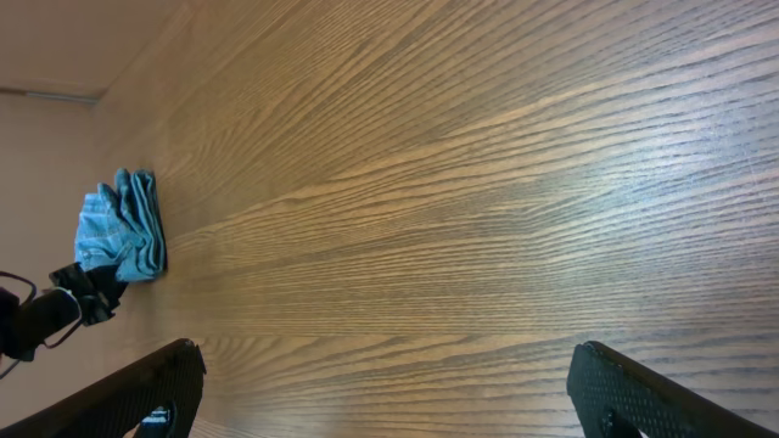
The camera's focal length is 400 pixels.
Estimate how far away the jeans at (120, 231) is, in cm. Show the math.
Actual size ≈ 19.3 cm
Edge pixels: (120, 169), (120, 280)
Size in pixels = 280 − 169 = 111 px
Depth = focal length × actual size / size in pixels = 400 × 19.3 / 111 = 69.5 cm
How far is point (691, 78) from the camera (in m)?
0.226
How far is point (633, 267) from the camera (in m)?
0.244
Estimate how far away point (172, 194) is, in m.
0.660
